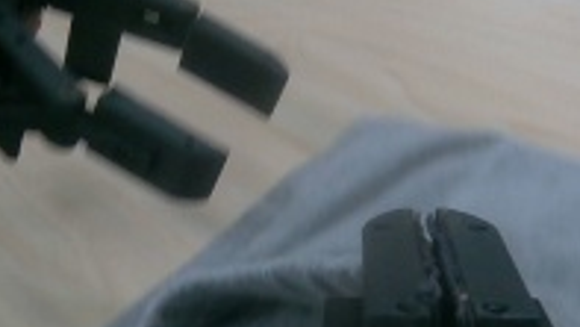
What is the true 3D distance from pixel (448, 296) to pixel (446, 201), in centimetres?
approx. 18.4 cm
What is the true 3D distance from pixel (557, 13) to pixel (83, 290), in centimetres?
approx. 29.9 cm
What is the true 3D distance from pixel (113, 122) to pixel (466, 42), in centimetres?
approx. 23.9 cm
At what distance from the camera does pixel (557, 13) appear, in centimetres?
approx. 36.9 cm
